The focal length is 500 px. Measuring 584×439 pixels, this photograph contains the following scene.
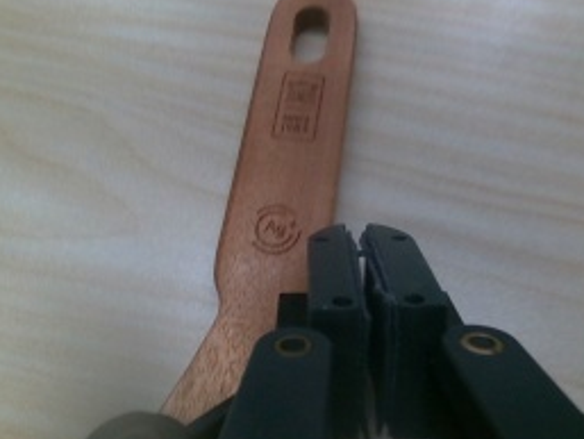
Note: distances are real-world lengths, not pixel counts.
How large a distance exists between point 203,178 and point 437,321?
0.075 meters

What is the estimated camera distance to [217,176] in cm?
12.7

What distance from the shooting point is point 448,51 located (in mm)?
139

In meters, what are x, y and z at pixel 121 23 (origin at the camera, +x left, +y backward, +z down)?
(0.050, -0.149, -0.057)

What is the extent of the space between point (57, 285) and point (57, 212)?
0.062ft

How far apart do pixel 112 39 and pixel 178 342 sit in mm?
91

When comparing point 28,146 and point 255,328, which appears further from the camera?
point 28,146

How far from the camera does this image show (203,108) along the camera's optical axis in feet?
0.444

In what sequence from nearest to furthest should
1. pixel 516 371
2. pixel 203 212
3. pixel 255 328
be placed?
pixel 516 371
pixel 255 328
pixel 203 212

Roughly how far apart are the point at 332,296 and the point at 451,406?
0.023 metres

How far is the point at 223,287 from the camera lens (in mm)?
112

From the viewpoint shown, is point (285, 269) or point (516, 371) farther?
point (285, 269)

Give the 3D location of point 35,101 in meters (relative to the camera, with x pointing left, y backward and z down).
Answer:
(0.070, -0.139, -0.032)

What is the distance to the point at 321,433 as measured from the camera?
0.051m

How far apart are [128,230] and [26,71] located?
6.0 centimetres

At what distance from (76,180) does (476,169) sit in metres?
0.102

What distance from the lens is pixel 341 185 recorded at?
0.407 ft

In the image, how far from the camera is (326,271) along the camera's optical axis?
8.2cm

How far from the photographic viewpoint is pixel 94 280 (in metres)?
0.117

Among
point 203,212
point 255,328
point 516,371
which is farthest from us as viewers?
point 203,212

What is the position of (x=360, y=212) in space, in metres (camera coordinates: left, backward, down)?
(-0.017, -0.121, -0.002)

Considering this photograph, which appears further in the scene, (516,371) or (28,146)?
(28,146)

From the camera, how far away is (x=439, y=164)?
125 mm
